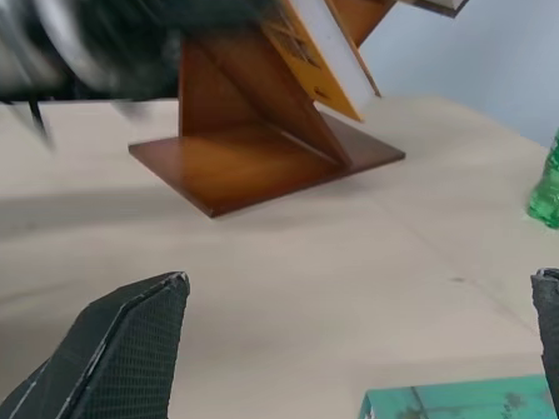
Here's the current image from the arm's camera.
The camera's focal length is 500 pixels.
Camera distance of pixel (135, 174) in cm? -> 50.8 centimetres
Could you tell me how far apart pixel (0, 294) and pixel (200, 84) really are in cm? -> 31.8 centimetres
Pixel (462, 410) and pixel (514, 228): which of them is farther from the lens? -> pixel (514, 228)
What's the length of the vector from pixel (462, 410) to pixel (13, 403) in cm? -> 24.6 centimetres
Checking: how far is pixel (13, 403) from my camera right now in cm? -> 6.4 centimetres
What distance separates pixel (200, 84) from the camera in cm? -> 57.1 centimetres
Estimate the real-world distance between pixel (135, 174) and pixel (160, 179). Answer in cm. -> 2.9 centimetres
Depth of pixel (160, 179) from the viewer in cm? -> 50.0 centimetres
